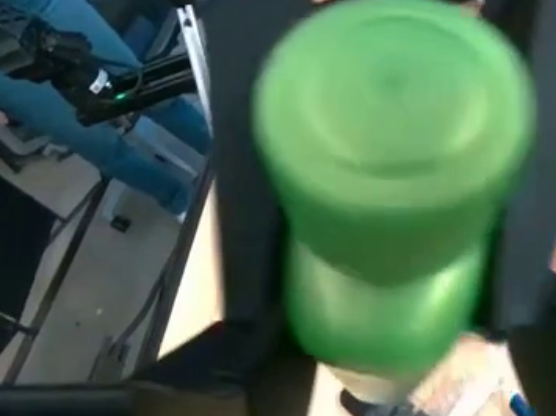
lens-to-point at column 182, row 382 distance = 2.4 inches
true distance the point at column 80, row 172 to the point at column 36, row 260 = 19.6 inches
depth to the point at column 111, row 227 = 89.1 inches
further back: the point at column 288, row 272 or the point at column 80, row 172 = the point at column 80, row 172
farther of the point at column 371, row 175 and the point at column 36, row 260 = the point at column 36, row 260
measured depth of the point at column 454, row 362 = 12.4 inches
